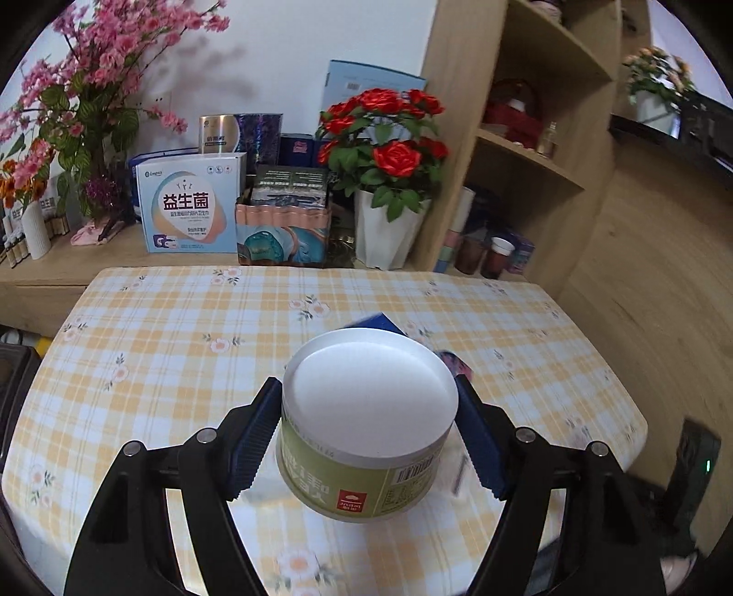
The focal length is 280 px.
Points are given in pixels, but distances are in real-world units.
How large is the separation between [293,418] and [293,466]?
0.093 ft

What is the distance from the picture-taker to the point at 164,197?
1.601 feet

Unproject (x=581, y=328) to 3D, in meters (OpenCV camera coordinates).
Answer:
(0.683, 0.075, 0.696)

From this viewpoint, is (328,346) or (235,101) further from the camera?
(235,101)

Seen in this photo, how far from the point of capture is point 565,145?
0.58m

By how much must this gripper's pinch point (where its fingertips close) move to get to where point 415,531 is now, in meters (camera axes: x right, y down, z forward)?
(0.053, 0.200, 0.088)

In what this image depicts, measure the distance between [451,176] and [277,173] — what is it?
1.331ft

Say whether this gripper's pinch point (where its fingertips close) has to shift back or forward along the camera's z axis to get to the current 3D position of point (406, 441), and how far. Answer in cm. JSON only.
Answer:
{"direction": "back", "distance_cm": 4.3}

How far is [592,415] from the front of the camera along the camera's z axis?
371mm

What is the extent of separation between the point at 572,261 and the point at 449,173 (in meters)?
0.52

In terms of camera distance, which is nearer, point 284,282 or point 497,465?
point 497,465

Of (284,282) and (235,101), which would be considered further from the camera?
(235,101)

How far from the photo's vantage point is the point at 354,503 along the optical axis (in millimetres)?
94

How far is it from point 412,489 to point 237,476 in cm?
7.4

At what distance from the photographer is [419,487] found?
0.337 ft

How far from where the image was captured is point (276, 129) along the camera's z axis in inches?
22.15

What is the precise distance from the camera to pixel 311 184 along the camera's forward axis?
62.5cm

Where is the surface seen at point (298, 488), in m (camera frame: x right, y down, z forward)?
(-0.030, 0.083, 0.105)

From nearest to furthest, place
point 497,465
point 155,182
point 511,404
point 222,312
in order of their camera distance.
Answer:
point 497,465, point 511,404, point 222,312, point 155,182

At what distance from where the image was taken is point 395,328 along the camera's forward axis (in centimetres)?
36.5

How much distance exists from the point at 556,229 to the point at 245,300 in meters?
0.84

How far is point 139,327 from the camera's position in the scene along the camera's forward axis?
0.35m

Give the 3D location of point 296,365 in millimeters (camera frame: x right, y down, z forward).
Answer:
(-29, 25, 114)

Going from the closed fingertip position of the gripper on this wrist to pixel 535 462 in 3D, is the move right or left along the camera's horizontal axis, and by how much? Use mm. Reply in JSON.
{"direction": "right", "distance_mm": 47}

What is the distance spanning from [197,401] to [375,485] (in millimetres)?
296

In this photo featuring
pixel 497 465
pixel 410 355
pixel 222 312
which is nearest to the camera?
pixel 497 465

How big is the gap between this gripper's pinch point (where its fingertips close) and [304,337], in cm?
30.1
